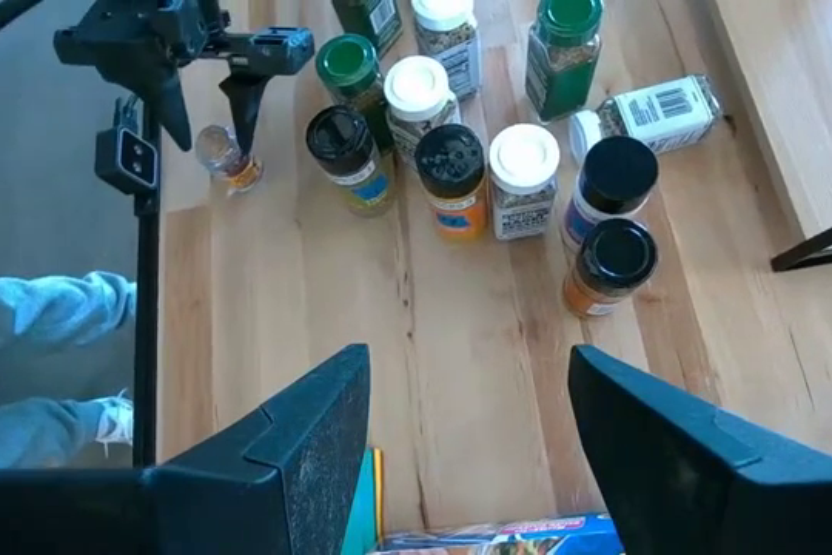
- Farther from the gripper's fingertips: the white-top spice jar at <524, 156> or the green-lidded jar at <564, 39>?
- The green-lidded jar
- Compared with the white-topped jar at <449, 39>, is the white-top spice jar at <524, 156> down or up in the picture?
- Down
- Does the gripper undershoot the white-topped jar at <449, 39> with its fingertips when it advances 200 mm in its pointing direction? Reply YES or NO.
- YES
